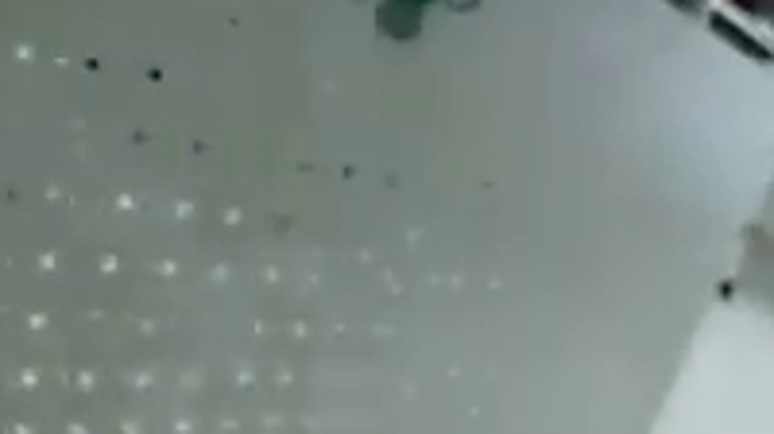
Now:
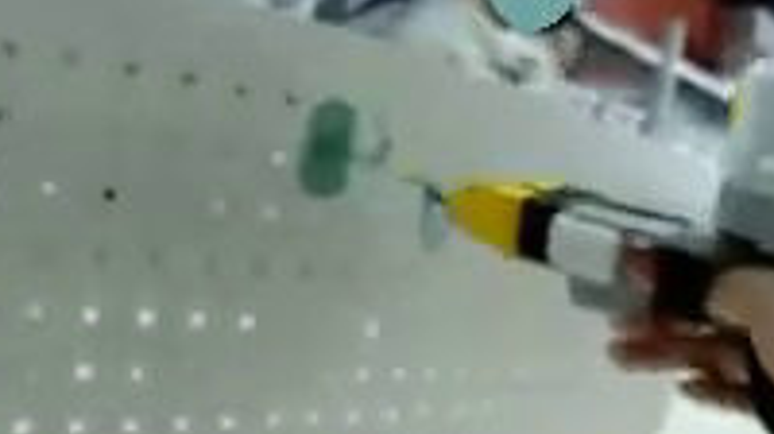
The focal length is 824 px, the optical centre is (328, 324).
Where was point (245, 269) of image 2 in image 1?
[307, 115]
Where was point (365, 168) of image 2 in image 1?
[446, 18]
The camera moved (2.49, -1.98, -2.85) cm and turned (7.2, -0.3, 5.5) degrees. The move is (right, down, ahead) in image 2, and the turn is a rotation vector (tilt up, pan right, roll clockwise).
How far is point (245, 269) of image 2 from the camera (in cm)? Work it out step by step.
Same point in image 1: (307, 115)
Lens distortion: small
Corrected for the turn = (307, 115) rotated by (-7.2, 0.3, -5.5) degrees = (297, 225)
Parallax in x = 297 - 245 = 52 px
Pixels from centre = 297 - 328 = -31 px
Depth = (focal length * move right - pixels from centre * move ahead) / parallax = (824 * 2.49 - (-31) * (-2.85)) / 52 = (2051.76 - 88.35) / 52 = 1963.41 / 52 = 37.8 cm
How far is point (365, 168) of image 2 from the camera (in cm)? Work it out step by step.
Same point in image 1: (446, 18)
Lens distortion: too large to triangulate
Estimated depth: about 39.7 cm
